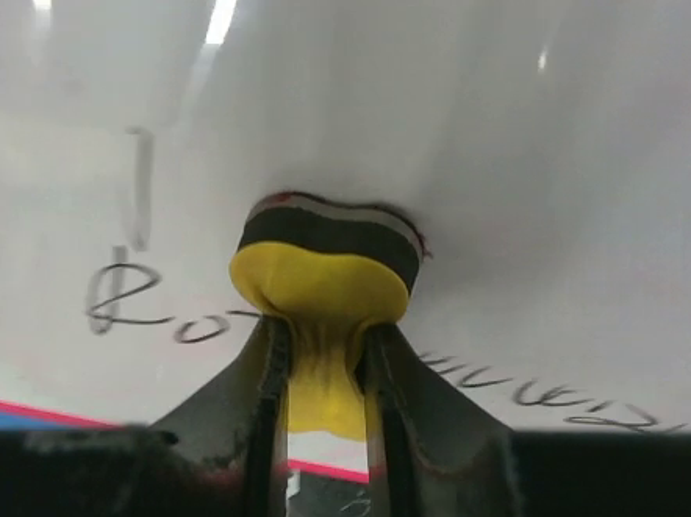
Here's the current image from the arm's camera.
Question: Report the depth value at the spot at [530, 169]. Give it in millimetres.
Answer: around 117 millimetres

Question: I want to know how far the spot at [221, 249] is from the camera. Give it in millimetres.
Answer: around 141 millimetres

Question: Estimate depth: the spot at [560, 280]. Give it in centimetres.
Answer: around 14.3 centimetres

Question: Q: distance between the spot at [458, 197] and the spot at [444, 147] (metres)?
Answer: around 0.013 metres

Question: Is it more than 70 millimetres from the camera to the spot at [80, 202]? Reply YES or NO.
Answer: YES

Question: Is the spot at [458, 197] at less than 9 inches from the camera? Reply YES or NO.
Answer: YES

